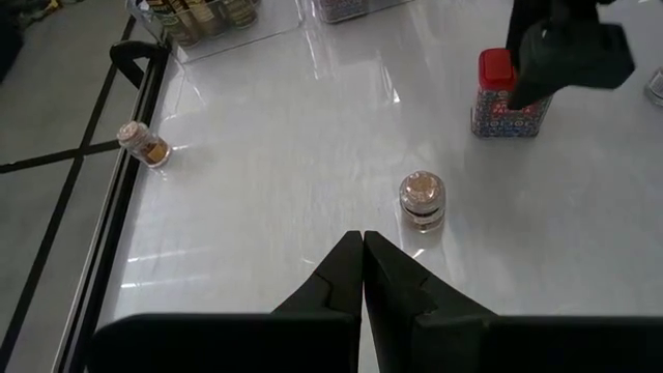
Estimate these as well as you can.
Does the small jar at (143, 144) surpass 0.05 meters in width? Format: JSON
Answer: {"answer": false}
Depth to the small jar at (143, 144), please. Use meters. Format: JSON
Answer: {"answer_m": 0.426}
